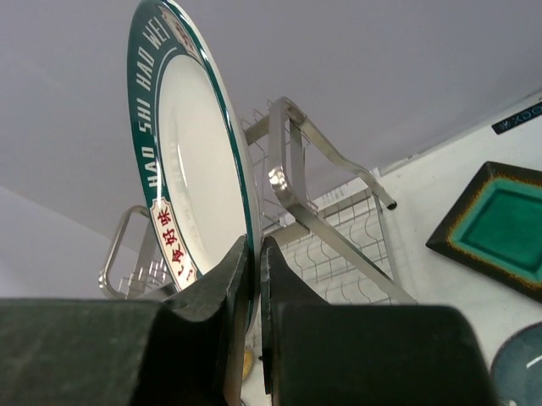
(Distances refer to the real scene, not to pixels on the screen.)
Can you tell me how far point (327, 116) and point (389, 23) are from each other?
21.5cm

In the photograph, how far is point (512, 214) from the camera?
22.18 inches

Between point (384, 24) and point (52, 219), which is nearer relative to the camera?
point (384, 24)

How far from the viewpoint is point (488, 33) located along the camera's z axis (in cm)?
59.7

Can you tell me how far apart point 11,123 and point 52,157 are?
10.6cm

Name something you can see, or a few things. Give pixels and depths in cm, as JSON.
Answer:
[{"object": "rack", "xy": [296, 169], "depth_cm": 43.0}]

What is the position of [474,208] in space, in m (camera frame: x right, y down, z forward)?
(0.376, 0.001, 0.608)

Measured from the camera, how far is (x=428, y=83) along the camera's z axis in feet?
2.205

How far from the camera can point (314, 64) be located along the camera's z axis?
64.3cm

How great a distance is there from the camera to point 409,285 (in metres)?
0.632

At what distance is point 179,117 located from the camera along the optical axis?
0.235m

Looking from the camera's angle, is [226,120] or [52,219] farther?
[52,219]

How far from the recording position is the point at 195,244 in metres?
0.259

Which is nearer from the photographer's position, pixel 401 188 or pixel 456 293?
pixel 456 293

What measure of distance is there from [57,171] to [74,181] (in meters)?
0.045

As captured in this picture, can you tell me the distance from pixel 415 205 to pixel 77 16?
74.5 centimetres

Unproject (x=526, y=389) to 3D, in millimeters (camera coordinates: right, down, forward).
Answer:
(342, 244, 441)

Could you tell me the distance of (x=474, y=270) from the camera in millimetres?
568
